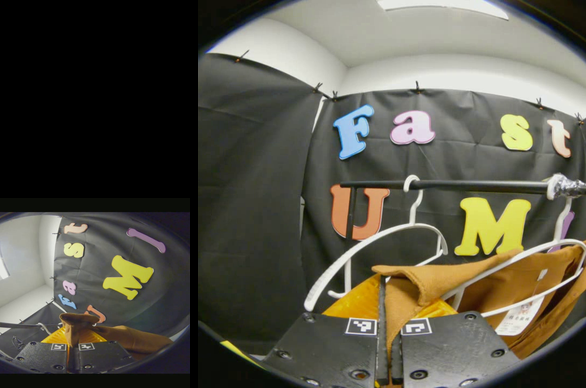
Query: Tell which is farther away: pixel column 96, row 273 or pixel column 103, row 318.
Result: pixel column 103, row 318
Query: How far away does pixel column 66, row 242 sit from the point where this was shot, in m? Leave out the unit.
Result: 0.551
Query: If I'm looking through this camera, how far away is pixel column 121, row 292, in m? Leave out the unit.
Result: 0.638
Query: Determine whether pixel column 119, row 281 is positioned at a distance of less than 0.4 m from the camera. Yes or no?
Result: no
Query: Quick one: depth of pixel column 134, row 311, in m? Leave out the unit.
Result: 0.678
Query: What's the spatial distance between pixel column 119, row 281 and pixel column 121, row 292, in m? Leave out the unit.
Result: 0.108
